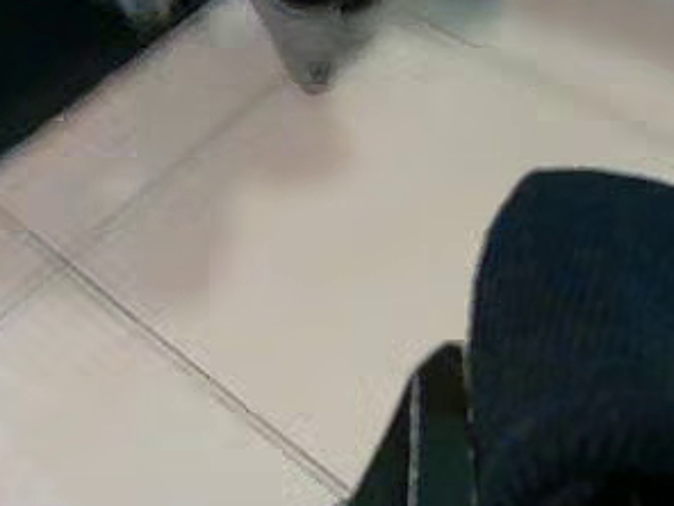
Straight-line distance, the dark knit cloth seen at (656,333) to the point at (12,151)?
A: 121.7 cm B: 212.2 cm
A
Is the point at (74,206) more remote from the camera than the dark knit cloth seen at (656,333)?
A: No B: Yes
B
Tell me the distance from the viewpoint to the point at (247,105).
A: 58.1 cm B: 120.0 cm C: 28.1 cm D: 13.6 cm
B
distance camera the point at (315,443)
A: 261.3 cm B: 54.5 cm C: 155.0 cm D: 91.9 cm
D
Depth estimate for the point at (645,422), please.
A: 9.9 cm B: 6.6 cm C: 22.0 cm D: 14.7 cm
B
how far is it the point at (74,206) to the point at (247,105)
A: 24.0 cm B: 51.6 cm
A
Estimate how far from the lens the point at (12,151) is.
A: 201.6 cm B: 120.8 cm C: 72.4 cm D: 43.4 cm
B
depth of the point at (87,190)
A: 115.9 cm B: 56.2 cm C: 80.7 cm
A
